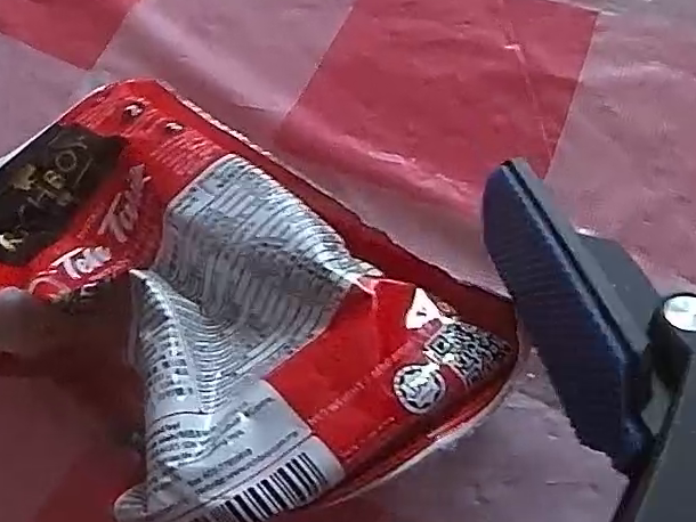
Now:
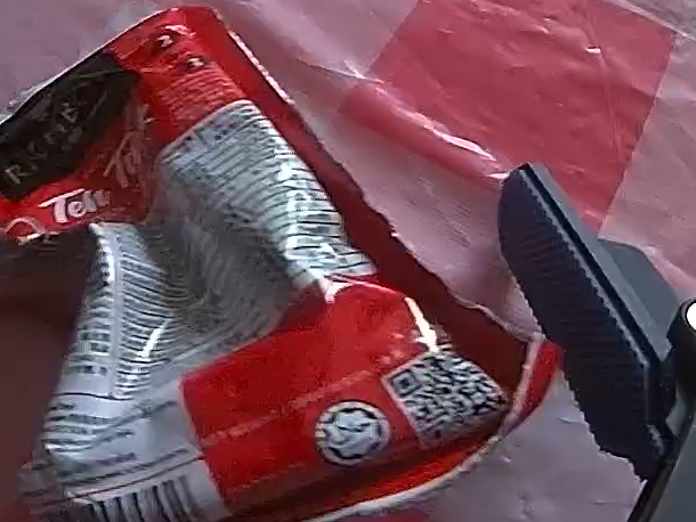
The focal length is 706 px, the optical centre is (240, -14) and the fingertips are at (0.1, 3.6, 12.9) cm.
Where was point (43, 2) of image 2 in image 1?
[17, 87]
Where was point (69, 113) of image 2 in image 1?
[55, 180]
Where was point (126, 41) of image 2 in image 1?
[88, 112]
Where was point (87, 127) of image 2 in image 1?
[75, 191]
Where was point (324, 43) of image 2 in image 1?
[255, 85]
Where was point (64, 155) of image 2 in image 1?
[54, 219]
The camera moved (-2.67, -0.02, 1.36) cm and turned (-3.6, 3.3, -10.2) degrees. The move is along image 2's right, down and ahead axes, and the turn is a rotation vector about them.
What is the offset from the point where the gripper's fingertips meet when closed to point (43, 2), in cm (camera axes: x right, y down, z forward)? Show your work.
Match in image 1: (17, 87)
Lens distortion: too large to triangulate
Estimated depth ~ 17.0 cm
Right of the camera ~ -4.9 cm
Down from the camera ~ 0.4 cm
From the fingertips = (right, down, depth) - fingertips = (-4.9, 0.4, 17.0) - (0.1, 3.6, 12.9) = (-5.0, -3.2, 4.1) cm
Between the fingers? no
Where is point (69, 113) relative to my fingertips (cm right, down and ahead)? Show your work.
Match in image 1: (55, 180)
Lens distortion: too large to triangulate
Estimated depth ~ 12.2 cm
Right of the camera ~ -3.1 cm
Down from the camera ~ 2.3 cm
From the fingertips = (right, down, depth) - fingertips = (-3.1, 2.3, 12.2) - (0.1, 3.6, 12.9) = (-3.2, -1.3, -0.7) cm
Between the fingers? maybe
